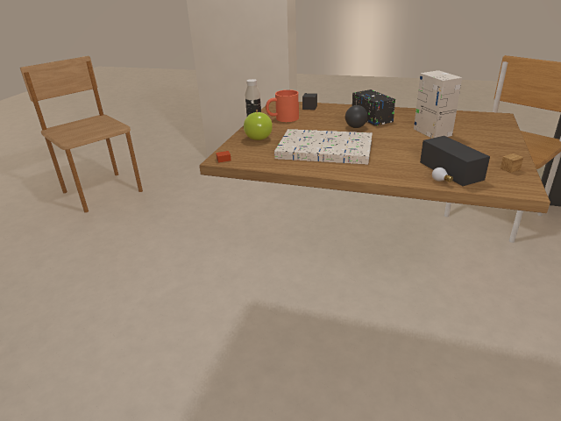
Input: How distant is the book at (324,146) from the block at (511,162)?
[a] 440 mm [b] 680 mm [c] 184 mm [d] 285 mm
Output: a
Input: Out of the box at (455,160) and the book at (324,146), which is closer in?
[a] the book [b] the box
Output: b
Input: depth of the block at (511,162)
[a] 1003 mm [b] 456 mm
Output: a
Input: How far away from the viewer does the spot at (282,152) sit?
[a] 1119 mm [b] 594 mm
Output: a
